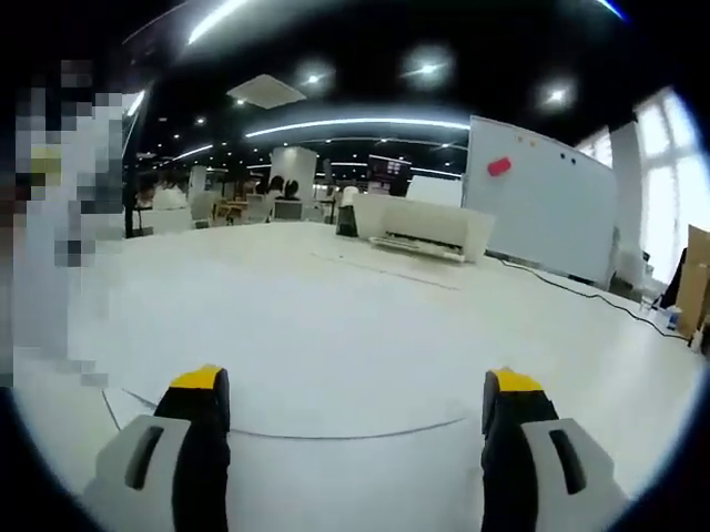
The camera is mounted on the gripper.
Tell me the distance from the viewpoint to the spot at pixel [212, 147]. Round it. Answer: 435 centimetres.
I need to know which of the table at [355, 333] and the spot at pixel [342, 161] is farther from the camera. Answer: The spot at pixel [342, 161].
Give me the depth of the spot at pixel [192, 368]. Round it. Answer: 11 centimetres.
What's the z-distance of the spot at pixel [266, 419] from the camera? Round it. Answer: 9 centimetres.
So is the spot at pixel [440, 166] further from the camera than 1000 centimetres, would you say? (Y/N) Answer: N.
